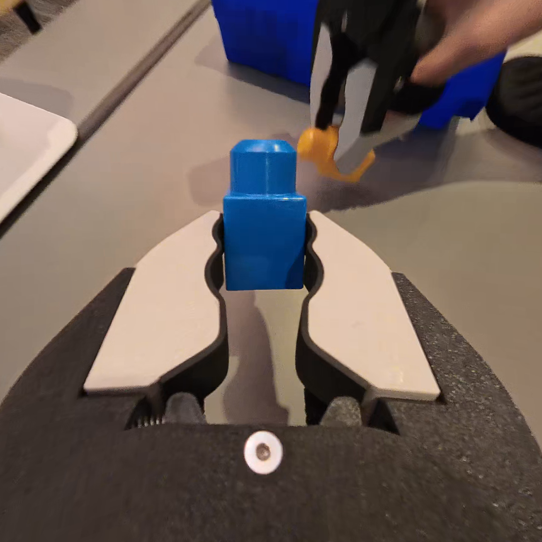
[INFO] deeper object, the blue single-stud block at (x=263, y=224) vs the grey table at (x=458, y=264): the grey table
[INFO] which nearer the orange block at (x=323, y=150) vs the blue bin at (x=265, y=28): the orange block
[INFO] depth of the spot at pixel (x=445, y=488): 0.051 m
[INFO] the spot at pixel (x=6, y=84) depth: 0.341 m
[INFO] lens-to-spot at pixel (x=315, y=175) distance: 0.303 m
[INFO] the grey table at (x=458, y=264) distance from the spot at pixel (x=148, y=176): 0.302 m
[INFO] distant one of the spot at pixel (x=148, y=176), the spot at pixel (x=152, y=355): the spot at pixel (x=148, y=176)
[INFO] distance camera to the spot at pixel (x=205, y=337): 0.075 m
